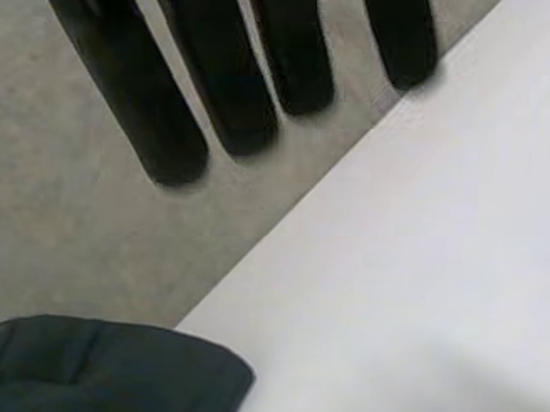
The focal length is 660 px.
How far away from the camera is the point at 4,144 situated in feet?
1.979

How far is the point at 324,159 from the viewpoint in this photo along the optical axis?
690 millimetres

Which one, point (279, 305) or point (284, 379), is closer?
point (284, 379)

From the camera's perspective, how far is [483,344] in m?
0.307

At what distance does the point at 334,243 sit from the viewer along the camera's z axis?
52.6cm

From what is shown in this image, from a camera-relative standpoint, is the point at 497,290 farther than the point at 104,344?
No

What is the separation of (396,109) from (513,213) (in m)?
0.336

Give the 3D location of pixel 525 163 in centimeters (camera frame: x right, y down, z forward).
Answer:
(15.9, -2.7, 40.2)

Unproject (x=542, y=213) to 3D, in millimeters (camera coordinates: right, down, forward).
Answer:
(149, 4, 350)

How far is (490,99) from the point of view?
521 mm

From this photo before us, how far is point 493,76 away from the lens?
1.821ft

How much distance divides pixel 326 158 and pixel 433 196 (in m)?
0.241

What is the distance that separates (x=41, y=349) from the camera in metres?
0.499

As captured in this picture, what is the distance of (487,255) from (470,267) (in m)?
0.012

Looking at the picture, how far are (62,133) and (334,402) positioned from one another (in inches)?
14.92

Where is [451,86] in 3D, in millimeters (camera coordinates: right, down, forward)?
(169, -115, 613)

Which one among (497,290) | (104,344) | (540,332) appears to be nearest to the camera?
(540,332)

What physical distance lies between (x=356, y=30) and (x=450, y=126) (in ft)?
0.648

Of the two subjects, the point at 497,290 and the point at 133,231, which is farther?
the point at 133,231

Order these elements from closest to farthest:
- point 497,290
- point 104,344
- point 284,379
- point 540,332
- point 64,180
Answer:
point 540,332, point 497,290, point 284,379, point 104,344, point 64,180

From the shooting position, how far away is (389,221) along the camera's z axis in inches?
18.90

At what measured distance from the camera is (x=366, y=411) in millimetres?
333

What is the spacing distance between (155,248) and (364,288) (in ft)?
0.919
